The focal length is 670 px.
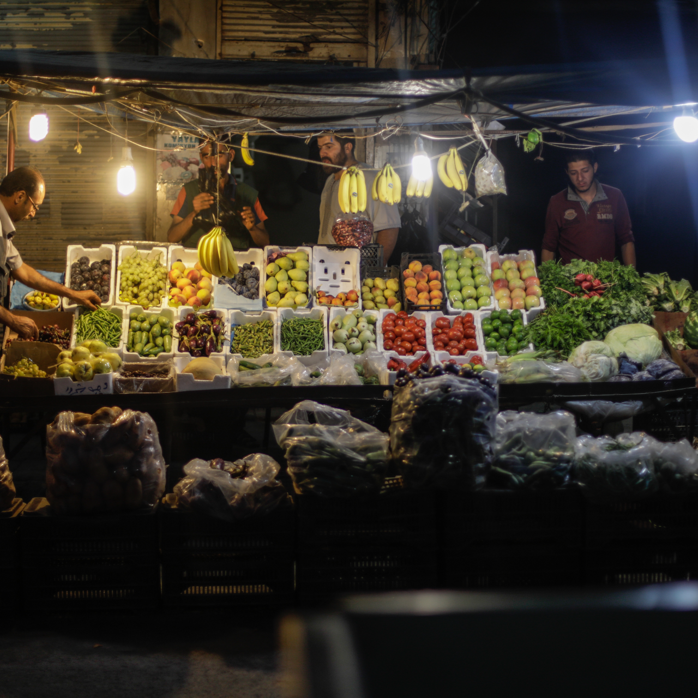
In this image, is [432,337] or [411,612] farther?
[432,337]

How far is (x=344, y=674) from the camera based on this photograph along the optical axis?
3.47ft

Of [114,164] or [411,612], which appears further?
[114,164]

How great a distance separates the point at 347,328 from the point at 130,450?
12.0 ft

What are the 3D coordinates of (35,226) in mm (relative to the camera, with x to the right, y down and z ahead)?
(-4457, -1749, 9469)

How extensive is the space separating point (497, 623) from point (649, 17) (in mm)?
10686

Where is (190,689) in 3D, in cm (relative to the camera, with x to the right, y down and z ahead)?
(-65, 139, 271)

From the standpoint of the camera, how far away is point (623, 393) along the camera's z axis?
4.49 meters

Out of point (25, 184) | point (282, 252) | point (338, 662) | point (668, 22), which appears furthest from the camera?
point (668, 22)

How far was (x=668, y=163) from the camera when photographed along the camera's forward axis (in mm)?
10367

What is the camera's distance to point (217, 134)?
7.33 m

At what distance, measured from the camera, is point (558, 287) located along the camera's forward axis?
717 cm

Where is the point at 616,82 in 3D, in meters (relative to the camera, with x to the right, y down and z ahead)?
(1.79, -1.78, 4.45)

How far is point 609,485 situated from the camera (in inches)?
130

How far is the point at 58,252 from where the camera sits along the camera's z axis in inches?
374

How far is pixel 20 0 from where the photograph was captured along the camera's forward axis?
9.43 meters

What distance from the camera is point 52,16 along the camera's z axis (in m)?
9.41

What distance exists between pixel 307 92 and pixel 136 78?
3.86 ft

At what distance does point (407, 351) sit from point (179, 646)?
4.15 metres

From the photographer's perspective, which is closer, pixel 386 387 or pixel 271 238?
pixel 386 387

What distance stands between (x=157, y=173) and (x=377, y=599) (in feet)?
29.1

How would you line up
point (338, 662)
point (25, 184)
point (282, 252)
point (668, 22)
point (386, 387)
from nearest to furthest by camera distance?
1. point (338, 662)
2. point (386, 387)
3. point (25, 184)
4. point (282, 252)
5. point (668, 22)

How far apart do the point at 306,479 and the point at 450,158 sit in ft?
13.9
